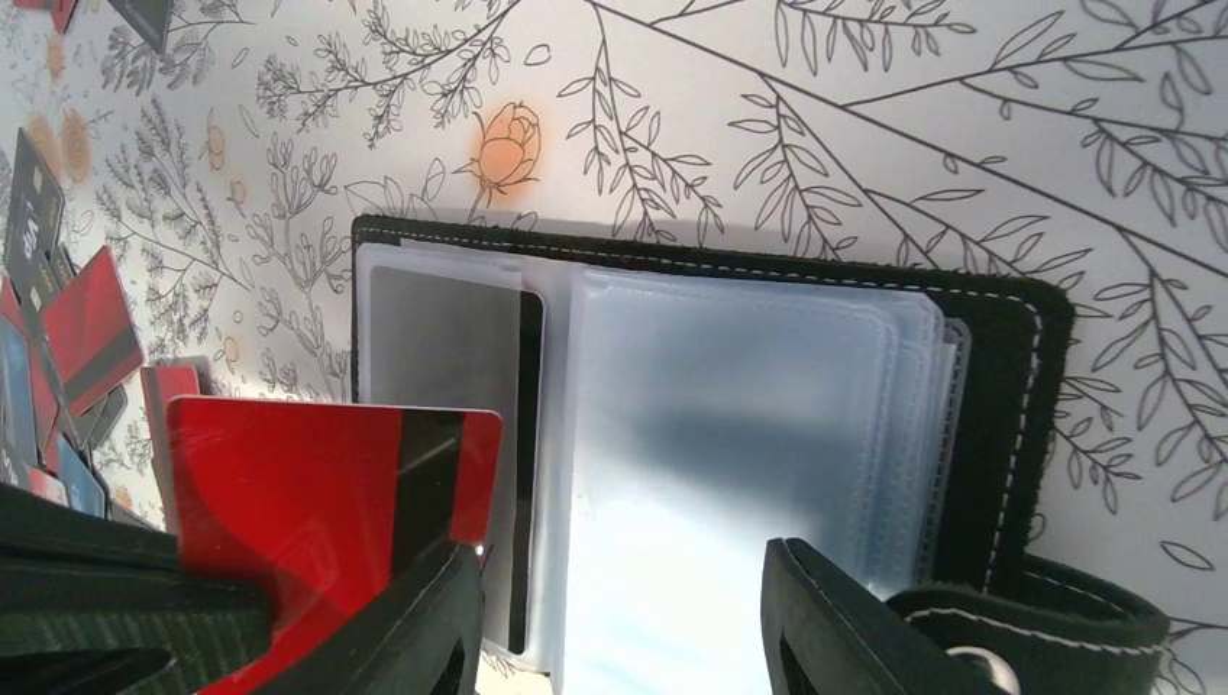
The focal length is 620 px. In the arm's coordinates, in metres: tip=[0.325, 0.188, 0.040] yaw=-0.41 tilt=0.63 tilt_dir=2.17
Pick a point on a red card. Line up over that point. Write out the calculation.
Red card: pixel (313, 481)
Spot straight below the gripper: (685, 531)
Gap right in the image ≈ -0.054 m
Gap up in the image ≈ 0.010 m
Image right, in the arm's axes = (cos(yaw), sin(yaw)) = (cos(-0.41), sin(-0.41)) = (0.917, -0.399)
Image up, in the arm's axes = (-sin(yaw), cos(yaw)) = (0.399, 0.917)
Move = gap right · image right + gap up · image up = -0.054 · (0.917, -0.399) + 0.010 · (0.399, 0.917) = (-0.046, 0.031) m
Target = tip + move = (0.325, 0.188) + (-0.046, 0.031) = (0.279, 0.219) m
Length of the move = √((-0.046)² + 0.031²) = 0.055 m
Lined up to begin with (within 0.02 m)? 0.055 ≥ 0.02, so no
